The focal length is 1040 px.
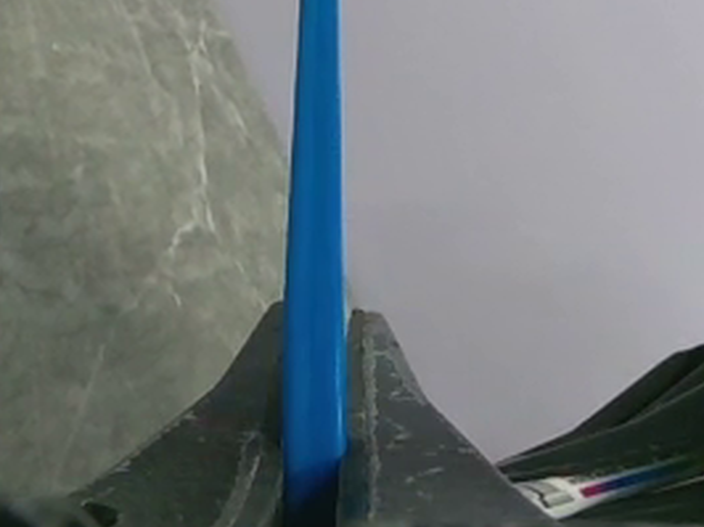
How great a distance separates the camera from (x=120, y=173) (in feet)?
1.852

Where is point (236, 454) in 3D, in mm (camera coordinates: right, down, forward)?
(-10, 17, 93)

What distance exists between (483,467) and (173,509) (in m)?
0.026

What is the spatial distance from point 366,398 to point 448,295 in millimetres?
712

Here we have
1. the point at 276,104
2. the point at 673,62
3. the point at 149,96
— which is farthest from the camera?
the point at 276,104

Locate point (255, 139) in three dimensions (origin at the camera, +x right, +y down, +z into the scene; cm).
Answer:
(-7.1, -9.2, 76.6)

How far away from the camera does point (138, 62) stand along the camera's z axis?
65.0 centimetres

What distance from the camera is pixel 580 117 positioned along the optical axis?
776mm

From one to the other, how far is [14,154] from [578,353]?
46.3 centimetres

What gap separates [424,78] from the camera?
0.811m

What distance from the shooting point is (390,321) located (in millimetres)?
831

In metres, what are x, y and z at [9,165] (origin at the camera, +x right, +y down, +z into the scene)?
(-0.157, -0.045, 0.477)

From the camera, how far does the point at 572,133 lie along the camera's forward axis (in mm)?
778

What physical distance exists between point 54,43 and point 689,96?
0.451 meters

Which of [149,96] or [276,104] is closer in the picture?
[149,96]

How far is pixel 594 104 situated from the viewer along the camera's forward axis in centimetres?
77.2

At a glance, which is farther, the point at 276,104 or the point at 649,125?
the point at 276,104

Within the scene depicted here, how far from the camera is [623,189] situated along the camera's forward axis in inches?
30.28

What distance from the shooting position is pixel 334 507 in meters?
0.080

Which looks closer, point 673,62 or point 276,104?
point 673,62

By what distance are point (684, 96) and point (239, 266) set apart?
354 mm

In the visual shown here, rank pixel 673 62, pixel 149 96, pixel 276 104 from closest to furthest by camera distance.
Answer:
pixel 149 96, pixel 673 62, pixel 276 104

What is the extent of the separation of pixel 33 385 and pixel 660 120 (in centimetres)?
51.4
